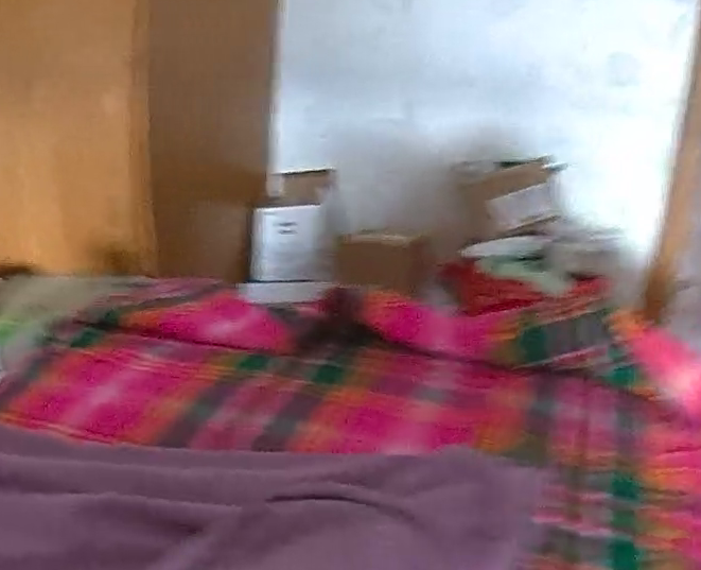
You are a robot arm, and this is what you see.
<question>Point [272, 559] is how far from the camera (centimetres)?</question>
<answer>30.2 centimetres.</answer>
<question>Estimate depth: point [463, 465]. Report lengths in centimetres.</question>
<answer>40.5 centimetres.</answer>
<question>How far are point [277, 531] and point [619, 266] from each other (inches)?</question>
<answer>52.8 inches.</answer>
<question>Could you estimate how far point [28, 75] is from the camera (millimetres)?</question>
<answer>1139 millimetres.</answer>
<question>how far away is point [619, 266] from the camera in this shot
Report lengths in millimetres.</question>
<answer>1466 millimetres.</answer>
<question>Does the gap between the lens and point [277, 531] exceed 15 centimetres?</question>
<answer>Yes.</answer>
